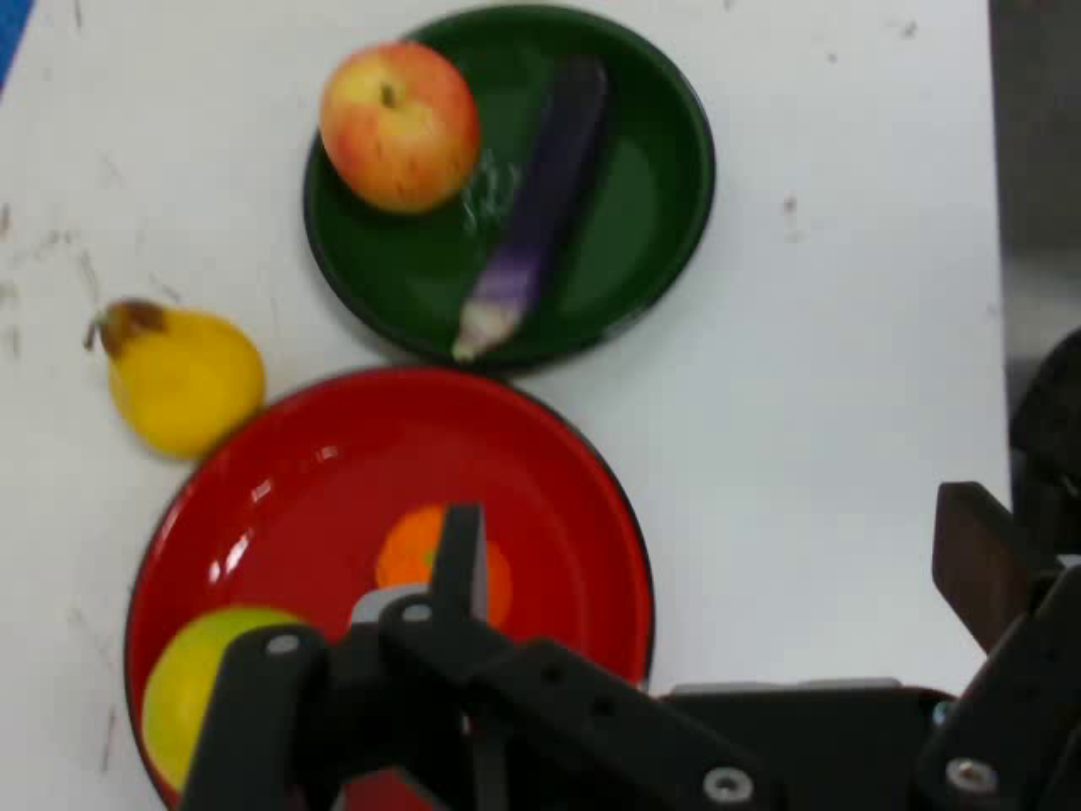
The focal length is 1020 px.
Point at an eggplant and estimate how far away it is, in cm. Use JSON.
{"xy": [558, 178], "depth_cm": 51.3}
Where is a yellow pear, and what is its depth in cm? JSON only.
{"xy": [186, 370], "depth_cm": 47.7}
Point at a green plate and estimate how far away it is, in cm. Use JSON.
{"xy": [402, 271], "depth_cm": 54.5}
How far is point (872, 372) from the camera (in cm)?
50.5
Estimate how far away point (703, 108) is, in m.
0.572
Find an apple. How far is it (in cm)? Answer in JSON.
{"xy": [399, 125], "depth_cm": 50.8}
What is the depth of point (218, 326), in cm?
49.8
